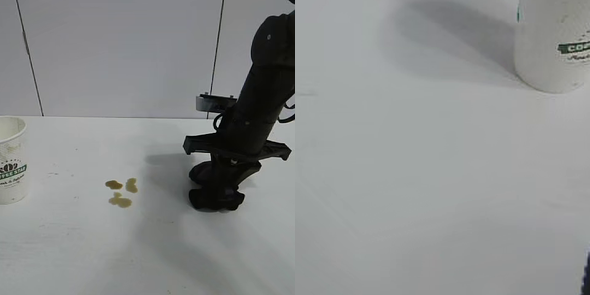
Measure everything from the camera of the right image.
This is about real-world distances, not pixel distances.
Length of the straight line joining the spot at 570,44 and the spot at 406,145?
The spot at 406,145 lies at a distance from the spot at 570,44 of about 12.9 cm.

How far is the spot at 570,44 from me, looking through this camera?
The depth of the spot at 570,44 is 42.4 cm.

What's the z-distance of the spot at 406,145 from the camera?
The camera sees the spot at 406,145 at a depth of 44.2 cm.

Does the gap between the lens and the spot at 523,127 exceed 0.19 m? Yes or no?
yes

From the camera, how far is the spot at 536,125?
The z-distance from the camera to the spot at 536,125 is 46.0 cm.

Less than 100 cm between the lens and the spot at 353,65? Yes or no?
yes

